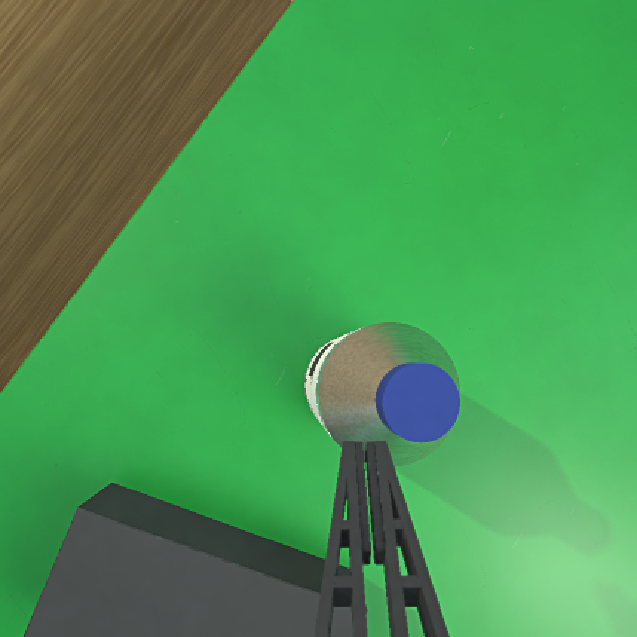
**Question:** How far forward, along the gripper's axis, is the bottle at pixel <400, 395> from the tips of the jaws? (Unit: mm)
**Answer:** 36 millimetres

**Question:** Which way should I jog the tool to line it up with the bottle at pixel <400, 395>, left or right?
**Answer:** Right

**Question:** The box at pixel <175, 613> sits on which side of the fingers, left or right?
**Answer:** Left

